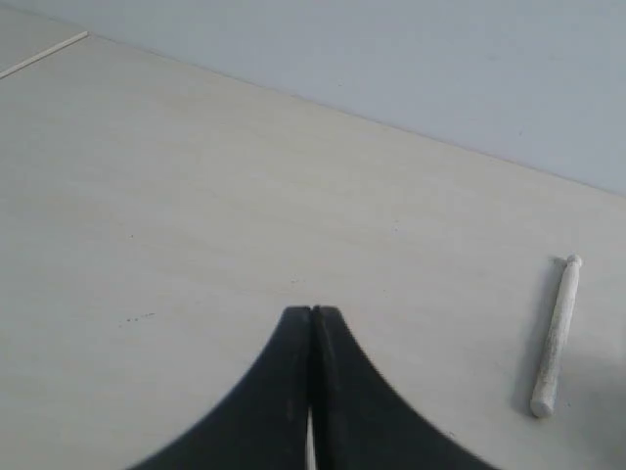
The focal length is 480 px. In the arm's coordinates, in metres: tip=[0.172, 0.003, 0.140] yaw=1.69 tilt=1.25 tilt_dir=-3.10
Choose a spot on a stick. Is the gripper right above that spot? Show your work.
Stick: at (544, 396)
Going straight down, the gripper lands: below the image
Offset right in the image ≈ 0.209 m
Offset up in the image ≈ 0.110 m
Image right, in the arm's axes = (cos(yaw), sin(yaw)) = (cos(1.69), sin(1.69)) = (-0.119, 0.993)
Image up, in the arm's axes = (-sin(yaw), cos(yaw)) = (-0.993, -0.119)
Move = offset right × image right + offset up × image up = 0.209 × (-0.119, 0.993) + 0.110 × (-0.993, -0.119) = (-0.134, 0.194) m
Goal = tip + move = (0.172, 0.003) + (-0.134, 0.194) = (0.038, 0.197) m
Length of the move = √((-0.134)² + 0.194²) = 0.236 m
Lined up (within 0.02 m)? 0.236 ≥ 0.02, so no
